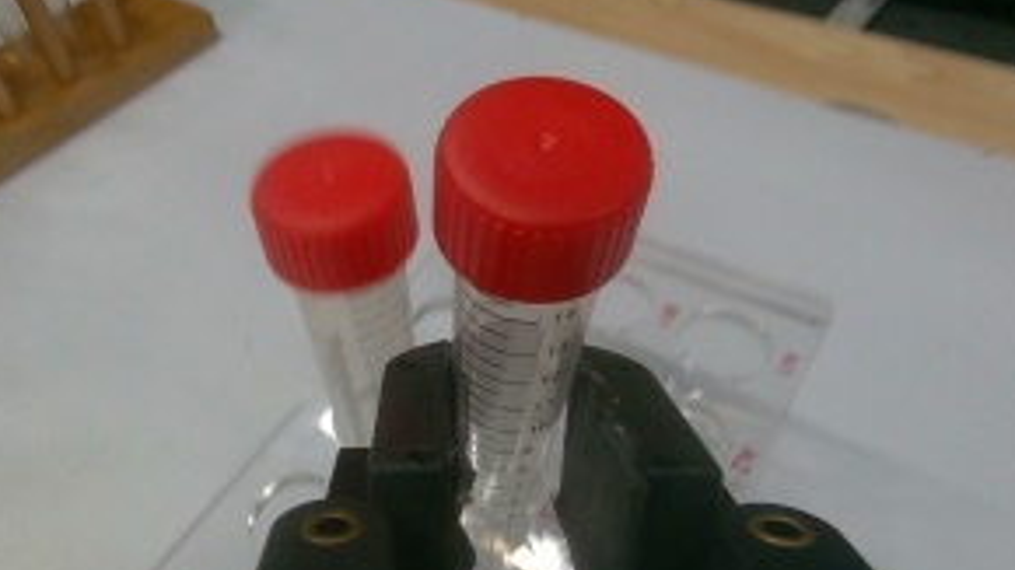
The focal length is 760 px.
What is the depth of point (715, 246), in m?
0.259
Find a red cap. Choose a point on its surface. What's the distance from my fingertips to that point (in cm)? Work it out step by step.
Where the fingertips would meet: at (496, 414), depth ≈ 11.2 cm
Red cap: at (544, 183), depth ≈ 5.7 cm
Ahead = object depth − fingertip depth = 5.7 − 11.2 = -5.5 cm
Right of the fingertips ≈ -0.1 cm
Down from the fingertips ≈ -2.1 cm
Total distance = √(ahead² + right² + down²) = √((-5.5)² + (-0.1)² + (-2.1)²) = 5.9 cm
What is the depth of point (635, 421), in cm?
8.2
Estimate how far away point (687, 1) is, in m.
0.394
